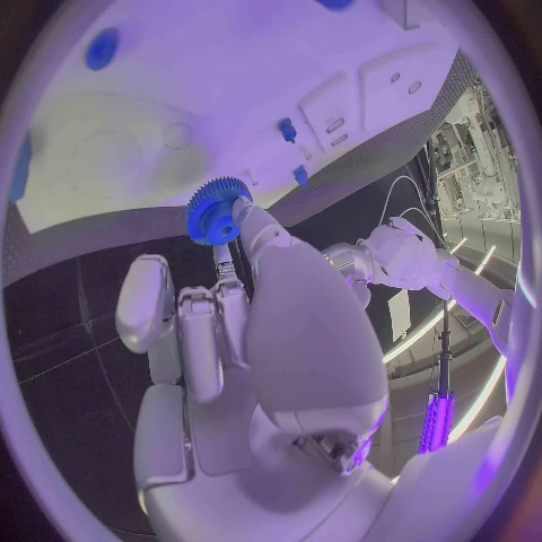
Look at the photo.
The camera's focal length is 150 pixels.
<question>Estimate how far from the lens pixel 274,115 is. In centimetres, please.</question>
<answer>Estimated at 11.8 cm.</answer>
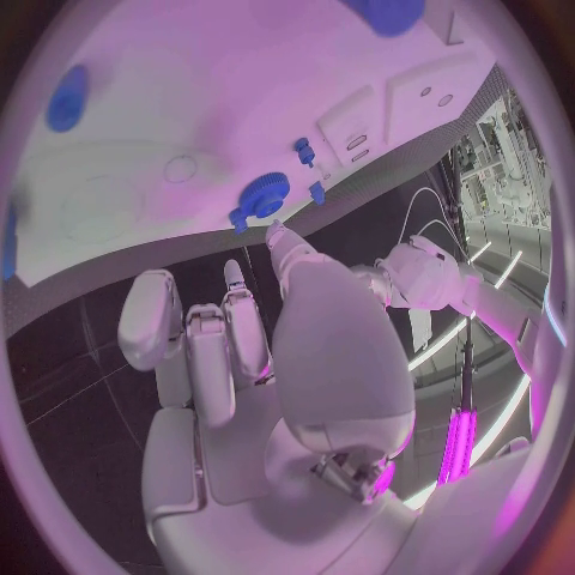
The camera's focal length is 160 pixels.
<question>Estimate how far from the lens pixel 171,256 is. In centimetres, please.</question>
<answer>Estimated at 21.3 cm.</answer>
